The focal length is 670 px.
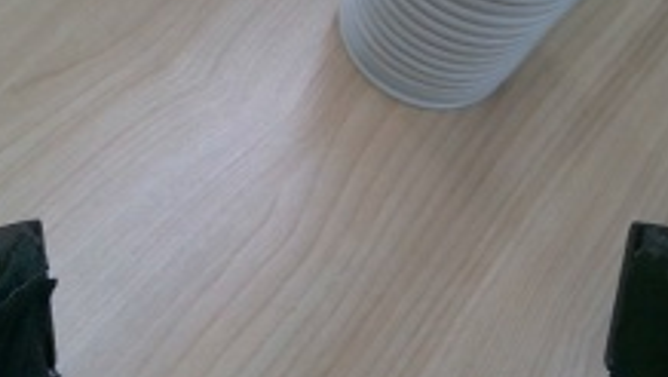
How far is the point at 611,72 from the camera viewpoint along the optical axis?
11.50 inches

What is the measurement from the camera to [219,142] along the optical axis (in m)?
0.240

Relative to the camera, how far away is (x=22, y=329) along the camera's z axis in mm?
78

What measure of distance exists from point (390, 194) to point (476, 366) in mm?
67

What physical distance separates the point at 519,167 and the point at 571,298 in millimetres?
53

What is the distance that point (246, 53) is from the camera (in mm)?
256

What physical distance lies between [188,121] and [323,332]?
3.53 inches

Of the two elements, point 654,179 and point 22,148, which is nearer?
point 22,148

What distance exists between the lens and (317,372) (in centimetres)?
21.6

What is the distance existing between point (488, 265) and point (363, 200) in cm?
5.1

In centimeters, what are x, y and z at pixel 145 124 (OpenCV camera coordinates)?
(-6.8, -2.3, 23.6)

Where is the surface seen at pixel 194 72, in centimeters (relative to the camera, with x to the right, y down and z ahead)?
(-5.2, -4.3, 24.8)

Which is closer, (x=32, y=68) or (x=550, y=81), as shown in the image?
(x=32, y=68)

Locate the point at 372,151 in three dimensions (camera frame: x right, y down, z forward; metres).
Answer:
(0.014, -0.013, 0.252)

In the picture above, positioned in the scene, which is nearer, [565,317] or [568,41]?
[565,317]

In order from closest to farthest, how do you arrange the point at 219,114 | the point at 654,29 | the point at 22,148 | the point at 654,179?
the point at 22,148 < the point at 219,114 < the point at 654,179 < the point at 654,29

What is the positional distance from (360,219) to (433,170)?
0.036 metres

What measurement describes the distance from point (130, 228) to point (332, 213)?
0.233 feet

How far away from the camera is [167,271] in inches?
8.56

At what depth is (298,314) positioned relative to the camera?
22.2cm

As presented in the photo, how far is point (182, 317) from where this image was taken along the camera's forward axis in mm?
213

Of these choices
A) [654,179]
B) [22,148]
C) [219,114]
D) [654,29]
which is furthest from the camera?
[654,29]

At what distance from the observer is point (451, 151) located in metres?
0.260
